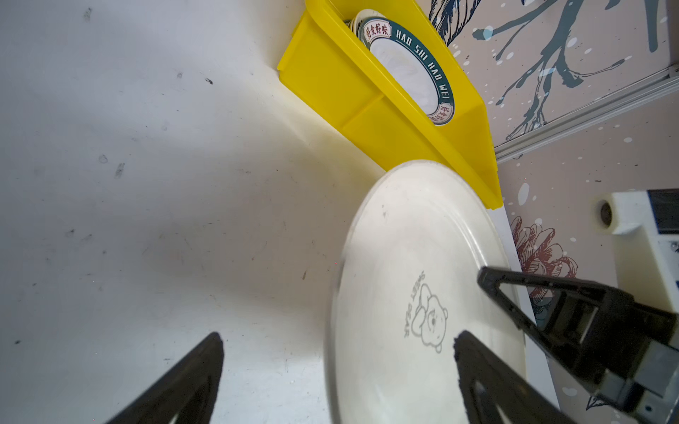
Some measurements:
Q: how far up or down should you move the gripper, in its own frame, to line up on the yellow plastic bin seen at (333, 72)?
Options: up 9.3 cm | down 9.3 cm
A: up 9.3 cm
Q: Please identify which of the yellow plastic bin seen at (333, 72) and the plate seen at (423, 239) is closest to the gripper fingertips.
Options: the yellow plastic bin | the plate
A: the plate
